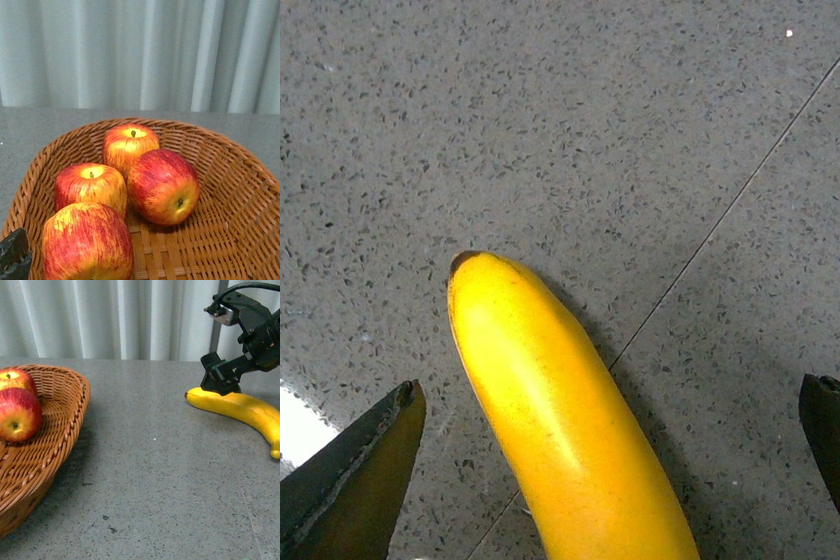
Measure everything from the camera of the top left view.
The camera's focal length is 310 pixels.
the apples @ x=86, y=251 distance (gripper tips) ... 10.5 centimetres
